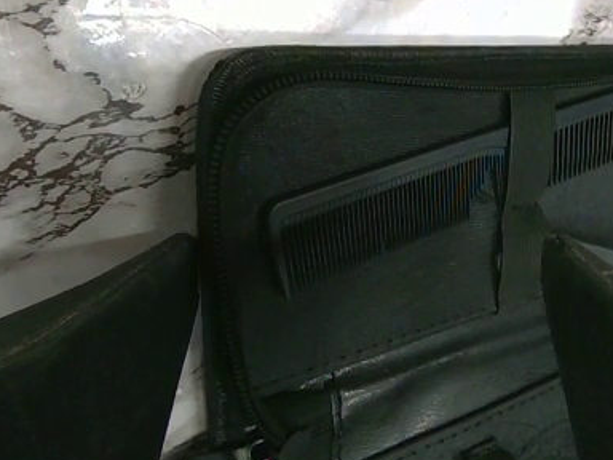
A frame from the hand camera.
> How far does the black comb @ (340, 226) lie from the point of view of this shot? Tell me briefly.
About 163 millimeters from the camera.
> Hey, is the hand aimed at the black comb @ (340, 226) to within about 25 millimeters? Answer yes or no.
yes
